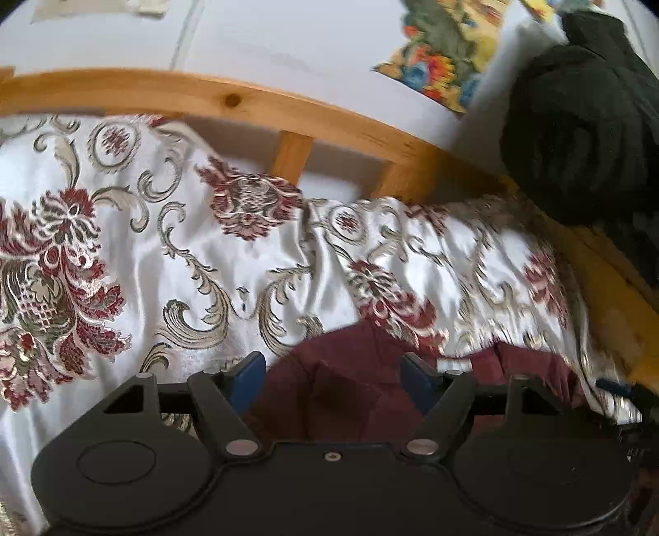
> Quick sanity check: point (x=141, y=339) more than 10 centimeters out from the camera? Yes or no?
Yes
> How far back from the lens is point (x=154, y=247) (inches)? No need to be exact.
Approximately 11 inches
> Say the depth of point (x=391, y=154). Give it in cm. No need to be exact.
Approximately 47 centimeters
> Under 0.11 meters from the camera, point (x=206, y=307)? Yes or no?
No
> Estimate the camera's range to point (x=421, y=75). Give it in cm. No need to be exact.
Approximately 45 centimeters
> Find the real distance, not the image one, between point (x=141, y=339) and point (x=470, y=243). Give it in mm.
Approximately 456 millimeters
